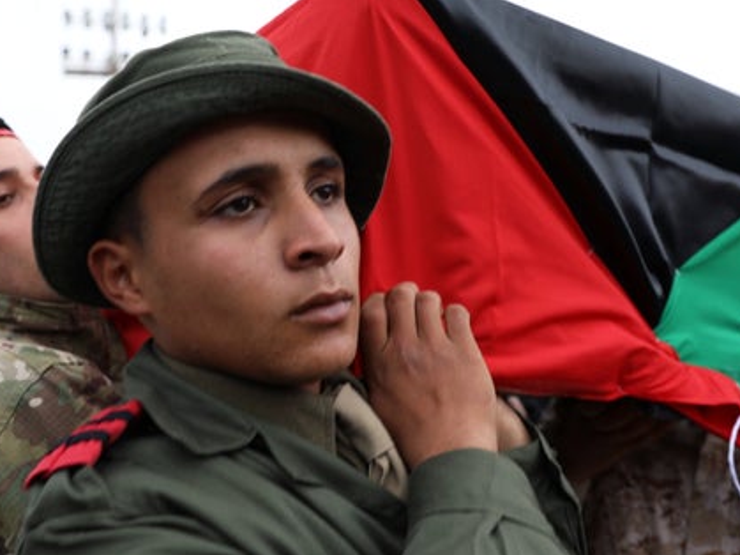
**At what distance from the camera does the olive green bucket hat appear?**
1.34m

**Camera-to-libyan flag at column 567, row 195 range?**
1.68m

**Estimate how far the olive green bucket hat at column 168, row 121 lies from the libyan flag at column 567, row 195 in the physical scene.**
0.55m

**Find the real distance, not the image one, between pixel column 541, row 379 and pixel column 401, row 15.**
0.44m

